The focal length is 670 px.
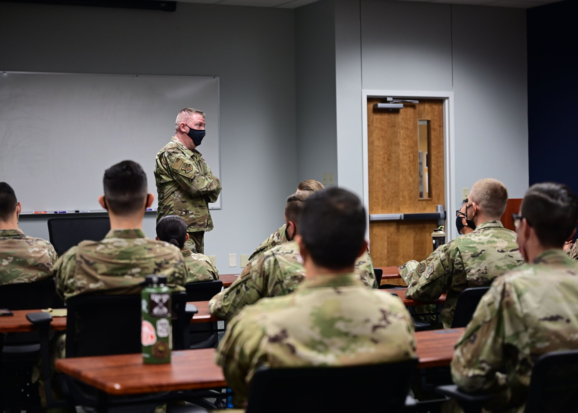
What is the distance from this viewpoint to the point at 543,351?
5.57ft

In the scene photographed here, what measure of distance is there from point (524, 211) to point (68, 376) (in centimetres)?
160

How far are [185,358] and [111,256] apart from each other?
0.53 m

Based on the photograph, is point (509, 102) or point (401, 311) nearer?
point (401, 311)

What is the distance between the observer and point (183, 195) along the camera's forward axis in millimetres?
5398

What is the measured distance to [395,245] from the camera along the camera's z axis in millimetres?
7109

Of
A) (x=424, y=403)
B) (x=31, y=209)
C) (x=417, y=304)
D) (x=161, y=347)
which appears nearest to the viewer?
(x=161, y=347)

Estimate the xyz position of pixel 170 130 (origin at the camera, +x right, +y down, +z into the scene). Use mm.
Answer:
(-1205, -780, 6879)

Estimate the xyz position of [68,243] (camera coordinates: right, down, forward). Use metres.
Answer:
(-2.02, 0.34, 6.18)

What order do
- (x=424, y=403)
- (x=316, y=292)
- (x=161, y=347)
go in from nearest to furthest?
(x=316, y=292), (x=161, y=347), (x=424, y=403)

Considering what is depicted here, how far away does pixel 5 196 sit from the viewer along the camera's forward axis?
348 cm

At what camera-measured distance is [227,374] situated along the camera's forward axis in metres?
1.53

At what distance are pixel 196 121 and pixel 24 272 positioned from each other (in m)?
2.52

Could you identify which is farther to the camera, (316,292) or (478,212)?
(478,212)

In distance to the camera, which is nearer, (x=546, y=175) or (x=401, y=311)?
(x=401, y=311)

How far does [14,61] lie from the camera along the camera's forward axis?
21.0ft

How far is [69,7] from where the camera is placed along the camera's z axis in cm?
655

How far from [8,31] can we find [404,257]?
452 centimetres

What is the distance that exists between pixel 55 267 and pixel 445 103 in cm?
566

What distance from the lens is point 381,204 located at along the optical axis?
7035mm

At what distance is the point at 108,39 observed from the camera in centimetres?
668

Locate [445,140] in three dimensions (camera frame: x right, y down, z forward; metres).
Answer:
(1.69, -0.71, 7.27)

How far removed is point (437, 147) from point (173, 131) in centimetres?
281
